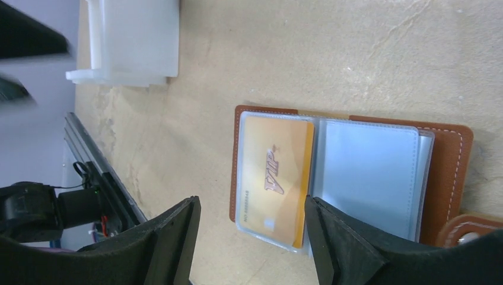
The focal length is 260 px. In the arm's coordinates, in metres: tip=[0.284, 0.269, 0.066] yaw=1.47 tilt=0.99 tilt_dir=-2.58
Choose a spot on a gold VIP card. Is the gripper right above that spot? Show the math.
Gold VIP card: at (274, 151)
Where the gripper would land: (286, 182)
Offset right in the picture: about -0.010 m
Offset up in the picture: about 0.020 m
Picture right, in the arm's axes = (cos(yaw), sin(yaw)) = (cos(1.47), sin(1.47)) = (0.101, 0.995)
Picture up, in the arm's axes = (-sin(yaw), cos(yaw)) = (-0.995, 0.101)
Move = offset right * picture right + offset up * picture up = -0.010 * (0.101, 0.995) + 0.020 * (-0.995, 0.101) = (-0.021, -0.008) m
New position = tip + move = (0.284, 0.269) + (-0.021, -0.008) = (0.263, 0.261) m
Length of the move = sqrt((-0.021)^2 + (-0.008)^2) = 0.022 m
Lined up (within 0.02 m)? 0.022 >= 0.02, so no
